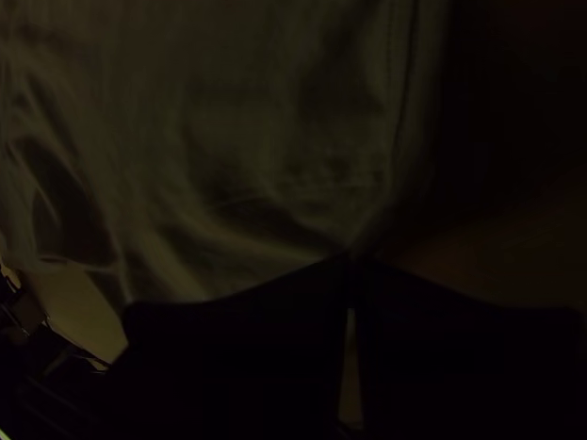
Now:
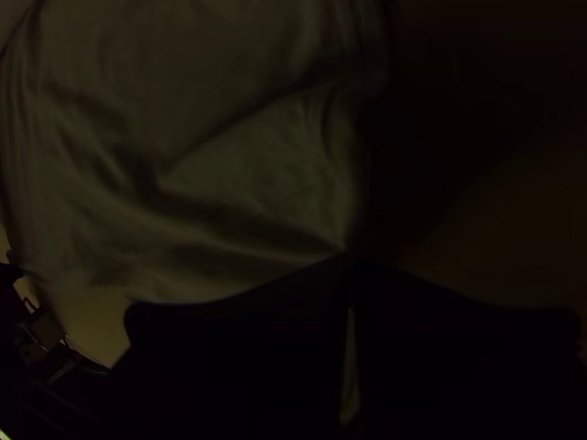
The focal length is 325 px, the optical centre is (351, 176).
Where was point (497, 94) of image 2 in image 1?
[577, 26]
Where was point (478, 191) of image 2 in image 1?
[549, 147]
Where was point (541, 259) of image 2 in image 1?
out of view
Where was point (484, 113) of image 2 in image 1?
[563, 47]
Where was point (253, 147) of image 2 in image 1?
[259, 68]
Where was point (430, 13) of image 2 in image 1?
out of view
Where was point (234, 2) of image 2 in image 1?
out of view
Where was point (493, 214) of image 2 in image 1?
[562, 177]
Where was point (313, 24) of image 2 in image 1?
out of view
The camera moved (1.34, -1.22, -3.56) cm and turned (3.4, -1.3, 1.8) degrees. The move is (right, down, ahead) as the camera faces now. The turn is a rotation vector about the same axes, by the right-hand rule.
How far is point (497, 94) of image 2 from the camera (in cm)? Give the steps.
Match in image 1: (577, 26)
Lens distortion: too large to triangulate
Depth by eye ≈ 10.7 cm
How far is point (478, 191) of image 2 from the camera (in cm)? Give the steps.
Match in image 1: (549, 147)
Lens distortion: too large to triangulate
Depth by eye ≈ 12.3 cm
